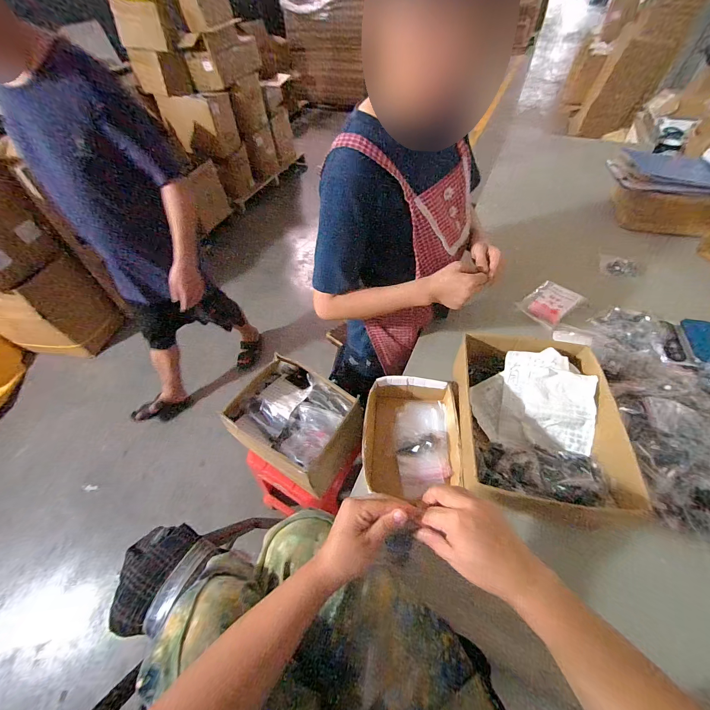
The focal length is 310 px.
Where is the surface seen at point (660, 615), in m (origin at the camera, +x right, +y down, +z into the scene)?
(0.482, 0.411, 0.482)

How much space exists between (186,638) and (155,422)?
5.450ft

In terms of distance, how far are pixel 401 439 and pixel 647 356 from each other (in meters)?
0.609

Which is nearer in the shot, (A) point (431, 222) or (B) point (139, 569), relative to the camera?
(A) point (431, 222)

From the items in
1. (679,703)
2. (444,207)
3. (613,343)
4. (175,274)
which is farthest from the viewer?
(175,274)

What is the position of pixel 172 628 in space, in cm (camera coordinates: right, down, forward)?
(-21.3, 31.9, 35.6)

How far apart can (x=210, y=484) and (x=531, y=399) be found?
4.939 ft

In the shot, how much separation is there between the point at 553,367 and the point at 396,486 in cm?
38.9

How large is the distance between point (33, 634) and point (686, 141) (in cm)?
354.1

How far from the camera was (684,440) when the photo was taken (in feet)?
1.754

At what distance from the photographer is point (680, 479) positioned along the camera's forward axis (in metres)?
0.522

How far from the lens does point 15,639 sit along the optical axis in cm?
122.2

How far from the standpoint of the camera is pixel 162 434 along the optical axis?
168.8 centimetres

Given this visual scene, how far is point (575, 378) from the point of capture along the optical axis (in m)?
0.594

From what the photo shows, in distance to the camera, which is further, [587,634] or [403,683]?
[403,683]

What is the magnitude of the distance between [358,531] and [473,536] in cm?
12.2

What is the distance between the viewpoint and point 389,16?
443mm

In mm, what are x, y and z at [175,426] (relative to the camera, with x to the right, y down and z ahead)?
(-1016, 402, 1730)

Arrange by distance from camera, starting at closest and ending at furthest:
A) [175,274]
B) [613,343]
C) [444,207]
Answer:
[444,207] < [613,343] < [175,274]

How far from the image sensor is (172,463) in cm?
156.7

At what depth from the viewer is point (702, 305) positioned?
1.033m

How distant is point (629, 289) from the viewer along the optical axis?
1120 mm

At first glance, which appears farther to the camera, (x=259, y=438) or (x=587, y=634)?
(x=259, y=438)
